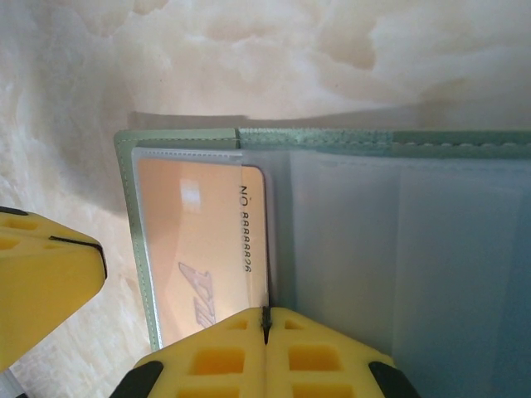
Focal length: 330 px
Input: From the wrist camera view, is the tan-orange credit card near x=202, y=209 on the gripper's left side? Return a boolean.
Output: true
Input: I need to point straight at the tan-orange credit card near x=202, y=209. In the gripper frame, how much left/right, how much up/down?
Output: It's 1.9 centimetres to the left and 2.8 centimetres up.
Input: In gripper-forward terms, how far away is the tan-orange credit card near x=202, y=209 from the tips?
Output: I'd say 1.8 centimetres.
